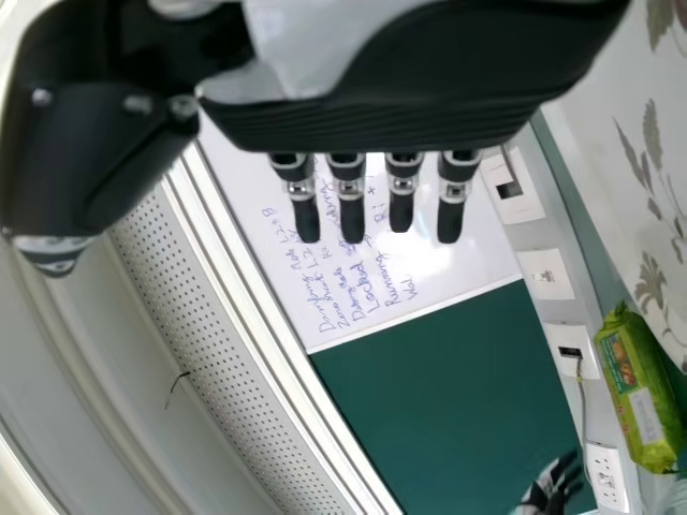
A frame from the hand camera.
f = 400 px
Input: Point to the packet, then give the depth in cm.
Output: column 638, row 393, 31.4 centimeters
Input: How much distance lies between the spot at pixel column 466, row 453 and the spot at pixel column 127, row 353, point to point?
Output: about 127.3 centimeters
Input: distance from camera to the spot at pixel column 202, row 459?
Output: about 144.3 centimeters
